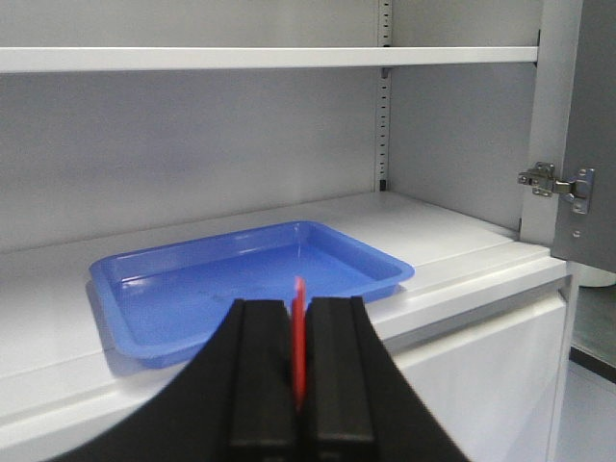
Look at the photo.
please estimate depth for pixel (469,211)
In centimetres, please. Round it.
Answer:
around 86 centimetres
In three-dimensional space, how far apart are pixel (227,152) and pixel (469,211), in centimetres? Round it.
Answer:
around 45 centimetres
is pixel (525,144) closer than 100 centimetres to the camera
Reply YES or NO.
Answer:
YES
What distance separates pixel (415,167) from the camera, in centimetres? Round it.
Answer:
around 96 centimetres
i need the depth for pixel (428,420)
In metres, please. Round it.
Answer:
around 0.08 metres
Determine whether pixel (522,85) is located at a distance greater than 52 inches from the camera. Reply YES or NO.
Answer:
NO
